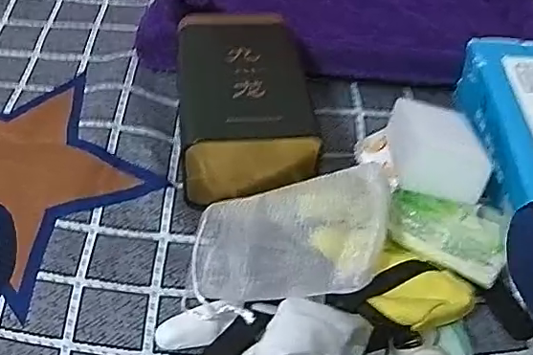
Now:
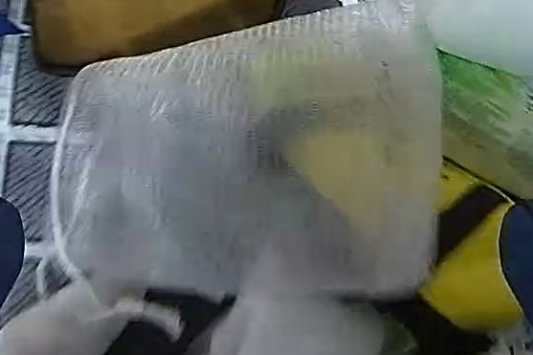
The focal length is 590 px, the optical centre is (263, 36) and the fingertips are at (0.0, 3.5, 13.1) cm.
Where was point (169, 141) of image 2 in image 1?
[253, 238]
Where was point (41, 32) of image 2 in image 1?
[188, 186]
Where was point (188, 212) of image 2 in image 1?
[261, 271]
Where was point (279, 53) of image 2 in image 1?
[311, 194]
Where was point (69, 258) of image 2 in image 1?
[200, 294]
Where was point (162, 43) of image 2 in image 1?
[252, 192]
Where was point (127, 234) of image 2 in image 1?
[229, 281]
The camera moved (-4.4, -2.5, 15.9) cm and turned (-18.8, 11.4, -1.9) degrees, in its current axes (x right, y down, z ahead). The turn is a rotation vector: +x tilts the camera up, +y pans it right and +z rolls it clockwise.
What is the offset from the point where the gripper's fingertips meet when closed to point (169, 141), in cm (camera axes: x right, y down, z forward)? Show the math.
Match in image 1: (253, 238)
Lens distortion: too large to triangulate
Depth by eye ≈ 15.9 cm
Right of the camera = (x - centre x) * depth / focal length = (169 - 263) * 15.9 / 590 = -2.5 cm
Down from the camera = (y - centre y) * depth / focal length = (141 - 36) * 15.9 / 590 = 2.8 cm
From the fingertips = (right, down, depth) - fingertips = (-2.5, 2.8, 15.9) - (0.0, 3.5, 13.1) = (-2.5, -0.7, 2.8) cm
Between the fingers? no
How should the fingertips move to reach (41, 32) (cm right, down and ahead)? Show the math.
Match in image 1: (188, 186)
Lens distortion: too large to triangulate
Depth by eye ≈ 17.0 cm
Right of the camera ≈ -6.7 cm
Down from the camera ≈ -0.1 cm
From the fingertips = (right, down, depth) - fingertips = (-6.7, -0.1, 17.0) - (0.0, 3.5, 13.1) = (-6.7, -3.6, 3.9) cm
Between the fingers? no
